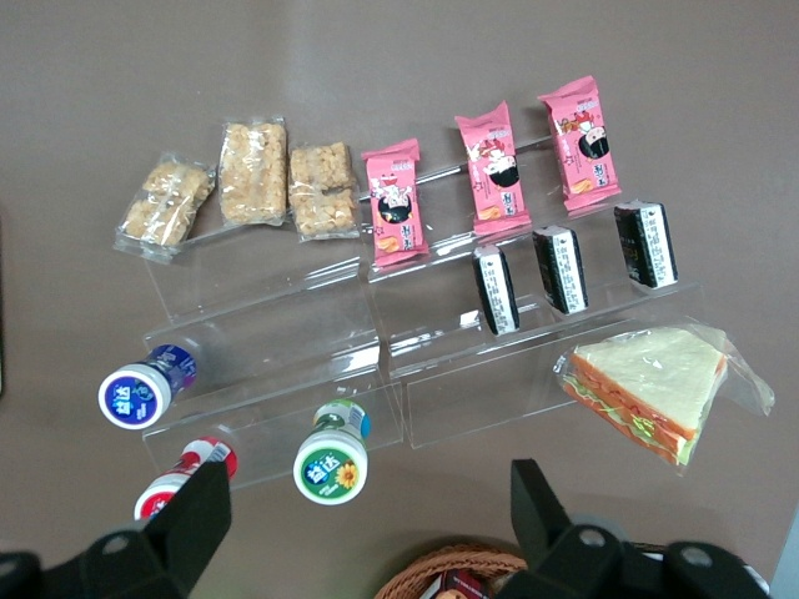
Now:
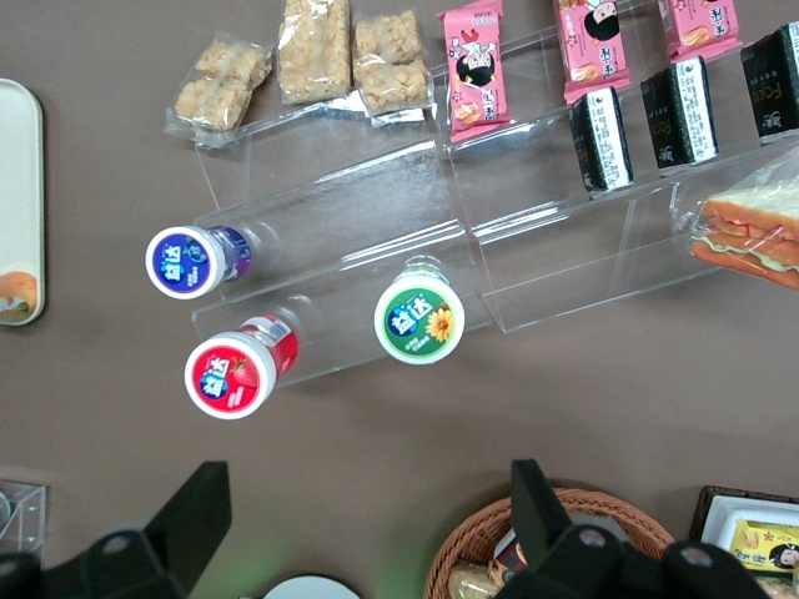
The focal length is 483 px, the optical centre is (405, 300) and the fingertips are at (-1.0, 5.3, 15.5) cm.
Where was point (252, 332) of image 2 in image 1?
[193, 467]
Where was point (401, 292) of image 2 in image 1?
[314, 451]
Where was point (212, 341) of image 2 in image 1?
[158, 486]
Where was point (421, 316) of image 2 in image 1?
[331, 470]
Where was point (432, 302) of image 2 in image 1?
[340, 459]
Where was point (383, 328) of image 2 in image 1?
[301, 478]
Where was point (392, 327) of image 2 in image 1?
[308, 478]
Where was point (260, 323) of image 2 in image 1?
[201, 451]
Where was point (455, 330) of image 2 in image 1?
[358, 478]
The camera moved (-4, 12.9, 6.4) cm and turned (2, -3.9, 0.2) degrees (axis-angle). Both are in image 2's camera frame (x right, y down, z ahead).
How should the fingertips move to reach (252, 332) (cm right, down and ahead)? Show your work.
In image 1: (193, 467)
Lens distortion: small
Corrected for the turn = (193, 467) rotated by (-2, 3.9, -0.2) degrees = (229, 482)
Parallax in y = 482 − 332 = 150 px
Pixels from centre = 482 − 300 = 182 px
Depth = (focal length × move down − pixels from centre × move ahead) ÷ parallax = (483 × 12.9 − 182 × 6.4) ÷ 150 = (6230.7 − 1164.8) ÷ 150 = 5065.9 ÷ 150 = 33.8 cm
Right of the camera = (x − centre x) × depth ÷ focal length = (252 − 405) × 33.8 ÷ 483 = -10.7 cm
Down from the camera = (y − centre y) × depth ÷ focal length = (332 − 300) × 33.8 ÷ 483 = 2.2 cm
Offset = (right, down, depth) − fingertips = (-10.7, 2.2, 33.8) − (-1.0, 5.3, 15.5) = (-9.7, -3.1, 18.3) cm
Is that point where the fingertips would close? no
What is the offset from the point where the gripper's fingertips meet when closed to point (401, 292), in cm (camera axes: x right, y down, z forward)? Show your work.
In image 1: (314, 451)
Lens distortion: small
Corrected for the turn = (314, 451) rotated by (-2, 3.9, -0.2) degrees = (347, 468)
Parallax in y = 468 − 292 = 176 px
Pixels from centre = 468 − 300 = 168 px
Depth = (focal length × move down − pixels from centre × move ahead) ÷ parallax = (483 × 12.9 − 168 × 6.4) ÷ 176 = (6230.7 − 1075.2) ÷ 176 = 5155.5 ÷ 176 = 29.3 cm
Right of the camera = (x − centre x) × depth ÷ focal length = (401 − 405) × 29.3 ÷ 483 = -0.2 cm
Down from the camera = (y − centre y) × depth ÷ focal length = (292 − 300) × 29.3 ÷ 483 = -0.5 cm
Offset = (right, down, depth) − fingertips = (-0.2, -0.5, 29.3) − (-1.0, 5.3, 15.5) = (0.8, -5.8, 13.8) cm
Is that point where the fingertips would close? no
